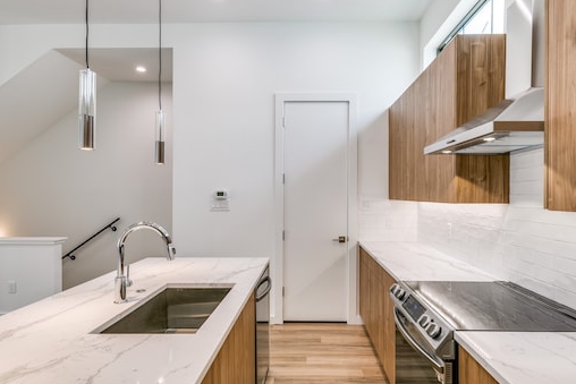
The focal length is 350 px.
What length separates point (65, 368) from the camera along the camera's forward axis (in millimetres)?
1032

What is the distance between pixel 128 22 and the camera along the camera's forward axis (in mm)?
3785

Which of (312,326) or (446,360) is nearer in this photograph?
(446,360)

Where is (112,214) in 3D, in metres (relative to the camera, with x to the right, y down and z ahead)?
(-2.47, 0.32, 5.08)

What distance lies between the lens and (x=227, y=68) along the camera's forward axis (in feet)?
12.4

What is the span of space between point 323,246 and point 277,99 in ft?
5.37

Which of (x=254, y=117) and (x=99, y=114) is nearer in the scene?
(x=254, y=117)

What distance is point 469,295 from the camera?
5.73 ft

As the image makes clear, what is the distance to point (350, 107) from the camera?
3692 mm

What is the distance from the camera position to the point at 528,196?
1.83 meters

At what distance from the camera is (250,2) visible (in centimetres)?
335

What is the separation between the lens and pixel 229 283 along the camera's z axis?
2.03 metres

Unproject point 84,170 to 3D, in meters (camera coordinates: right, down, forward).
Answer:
(-2.87, -0.30, 5.09)

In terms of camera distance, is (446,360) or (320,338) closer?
(446,360)

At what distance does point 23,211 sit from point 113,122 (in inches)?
70.0

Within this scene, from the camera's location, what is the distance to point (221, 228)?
12.4 feet

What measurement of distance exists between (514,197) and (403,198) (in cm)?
119

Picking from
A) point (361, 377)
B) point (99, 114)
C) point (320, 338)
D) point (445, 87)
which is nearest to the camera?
point (445, 87)

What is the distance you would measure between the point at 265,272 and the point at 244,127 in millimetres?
1778

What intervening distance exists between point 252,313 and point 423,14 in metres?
3.26

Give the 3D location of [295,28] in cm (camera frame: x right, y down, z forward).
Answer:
(8, -173, 373)

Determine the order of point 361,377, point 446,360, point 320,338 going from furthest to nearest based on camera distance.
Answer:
1. point 320,338
2. point 361,377
3. point 446,360

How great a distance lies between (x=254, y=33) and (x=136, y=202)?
288cm
